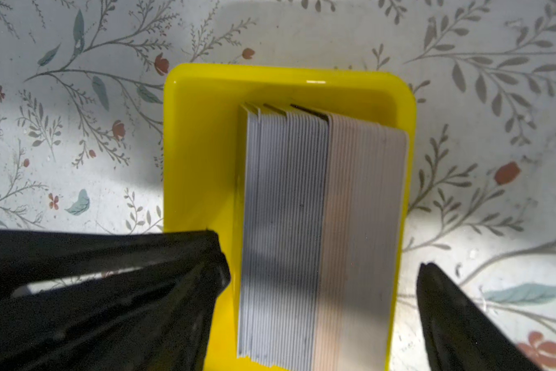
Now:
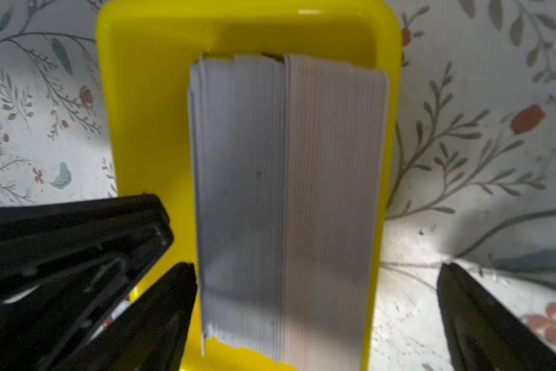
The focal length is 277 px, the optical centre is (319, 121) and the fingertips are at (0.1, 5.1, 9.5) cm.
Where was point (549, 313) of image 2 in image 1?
[531, 341]
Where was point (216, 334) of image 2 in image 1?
[250, 352]
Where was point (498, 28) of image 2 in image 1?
[483, 101]
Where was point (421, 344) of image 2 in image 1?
out of view
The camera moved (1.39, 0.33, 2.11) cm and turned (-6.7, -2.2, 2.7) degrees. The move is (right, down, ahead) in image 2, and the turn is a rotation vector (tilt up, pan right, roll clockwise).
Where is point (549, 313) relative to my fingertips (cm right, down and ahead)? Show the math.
Same point in image 1: (531, 341)
Lens distortion: small, but non-square pixels can throw off triangulation
Depth by eye ≈ 9.5 cm
Right of the camera ≈ 7.9 cm
Down from the camera ≈ 6.2 cm
Offset = (right, down, depth) - fingertips = (7.9, 6.2, 9.5) - (0.1, 5.1, 9.5) = (7.8, 1.1, 0.0) cm
Would the fingertips close on that exact spot? no
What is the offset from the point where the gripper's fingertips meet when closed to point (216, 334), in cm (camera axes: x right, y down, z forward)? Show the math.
Same point in image 1: (250, 352)
Lens distortion: small
Without the rotation = (250, 352) rotated by (6.7, 2.2, -2.7) degrees = (276, 303)
Disparity in x = 276 - 216 = 60 px
Pixels from centre = 276 - 319 = -43 px
Depth = (focal length * move right - pixels from centre * move ahead) / disparity = (277 * 1.39 - (-43) * 2.11) / 60 = (385.03 - (-90.73)) / 60 = 475.76 / 60 = 7.9 cm
Right of the camera ≈ -3.0 cm
Down from the camera ≈ 5.7 cm
Offset = (right, down, depth) - fingertips = (-3.0, 5.7, 7.9) - (0.1, 5.1, 9.5) = (-3.1, 0.6, -1.6) cm
Would the fingertips close on that exact spot? maybe
